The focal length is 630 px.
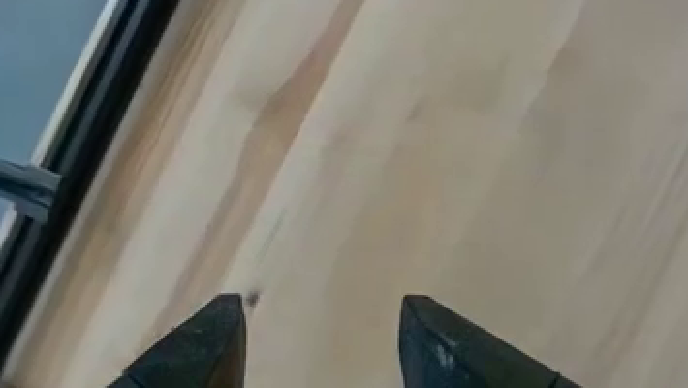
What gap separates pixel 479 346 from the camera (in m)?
0.086

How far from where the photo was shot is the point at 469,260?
262mm

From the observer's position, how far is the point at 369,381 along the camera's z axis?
0.265m

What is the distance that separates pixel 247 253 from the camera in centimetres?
29.0

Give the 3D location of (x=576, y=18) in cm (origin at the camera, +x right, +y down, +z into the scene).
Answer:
(9.3, -7.0, 26.7)

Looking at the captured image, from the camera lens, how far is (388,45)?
288 mm

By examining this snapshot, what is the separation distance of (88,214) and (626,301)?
0.254 m

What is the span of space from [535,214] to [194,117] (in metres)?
0.166

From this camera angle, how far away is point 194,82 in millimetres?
315

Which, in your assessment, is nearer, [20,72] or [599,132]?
[599,132]

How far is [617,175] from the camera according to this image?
25.2 cm

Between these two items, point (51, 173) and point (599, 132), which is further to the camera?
point (51, 173)

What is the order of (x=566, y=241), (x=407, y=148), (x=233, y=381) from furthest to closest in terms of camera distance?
(x=407, y=148)
(x=566, y=241)
(x=233, y=381)

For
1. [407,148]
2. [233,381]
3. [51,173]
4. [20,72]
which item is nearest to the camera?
[233,381]

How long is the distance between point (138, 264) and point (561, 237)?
0.641ft

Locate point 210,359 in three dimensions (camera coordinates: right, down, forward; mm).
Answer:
(-17, 21, 76)

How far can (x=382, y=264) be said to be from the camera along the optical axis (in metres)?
0.272

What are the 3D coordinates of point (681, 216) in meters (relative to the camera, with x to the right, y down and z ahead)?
(0.122, 0.008, 0.244)

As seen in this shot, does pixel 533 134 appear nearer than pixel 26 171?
Yes

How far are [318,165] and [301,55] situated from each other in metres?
0.055

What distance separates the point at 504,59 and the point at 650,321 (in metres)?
0.116

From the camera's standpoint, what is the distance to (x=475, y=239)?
0.263 m

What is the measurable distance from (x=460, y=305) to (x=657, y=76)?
0.115m
